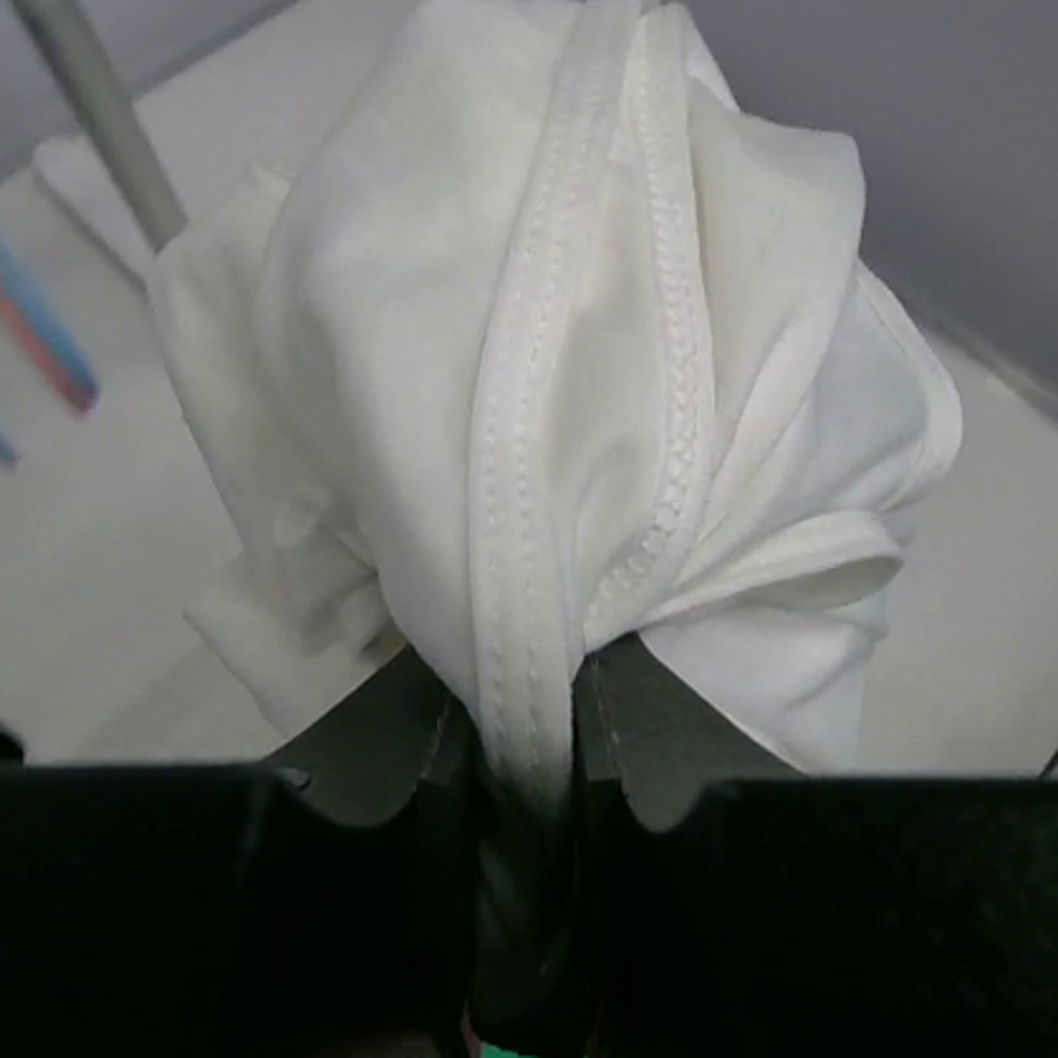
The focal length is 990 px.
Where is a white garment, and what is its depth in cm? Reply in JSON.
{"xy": [556, 377], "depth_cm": 10.0}
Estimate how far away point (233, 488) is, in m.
0.146
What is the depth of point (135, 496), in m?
0.552
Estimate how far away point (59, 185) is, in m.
0.620
